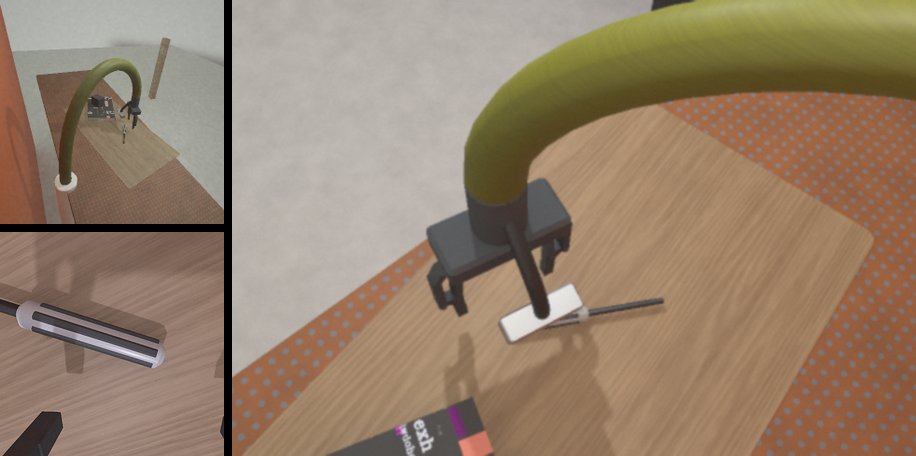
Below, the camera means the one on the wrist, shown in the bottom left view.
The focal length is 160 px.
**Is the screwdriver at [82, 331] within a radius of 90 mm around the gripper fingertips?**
Yes

